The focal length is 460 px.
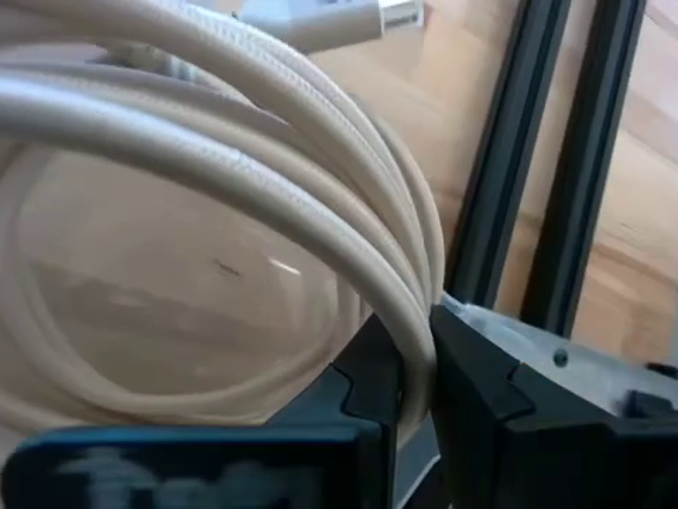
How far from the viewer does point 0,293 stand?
6.30 inches

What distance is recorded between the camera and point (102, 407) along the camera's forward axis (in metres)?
0.168

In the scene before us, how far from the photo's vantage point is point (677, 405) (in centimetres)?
24.7

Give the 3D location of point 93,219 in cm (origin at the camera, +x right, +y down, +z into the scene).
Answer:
(-8.9, -1.3, 17.5)

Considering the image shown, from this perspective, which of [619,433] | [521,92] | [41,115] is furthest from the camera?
[521,92]

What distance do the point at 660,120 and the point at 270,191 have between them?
331mm

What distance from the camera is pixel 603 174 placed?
0.252 meters

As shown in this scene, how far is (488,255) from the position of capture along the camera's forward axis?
0.224m

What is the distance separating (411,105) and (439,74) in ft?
0.083

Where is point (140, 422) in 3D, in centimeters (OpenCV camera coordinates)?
(-7.1, 6.0, 17.1)

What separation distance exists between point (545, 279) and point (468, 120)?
3.81 inches

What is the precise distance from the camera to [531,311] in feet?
0.801

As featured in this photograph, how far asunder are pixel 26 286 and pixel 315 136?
0.135m

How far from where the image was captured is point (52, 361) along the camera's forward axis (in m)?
0.164

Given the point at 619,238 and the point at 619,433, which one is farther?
the point at 619,238

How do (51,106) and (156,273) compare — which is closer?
(51,106)

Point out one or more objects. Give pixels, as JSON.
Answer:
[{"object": "cream cable coil", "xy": [400, 276]}, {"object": "clear container wall", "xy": [140, 303]}]

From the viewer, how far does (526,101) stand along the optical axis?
0.773 feet
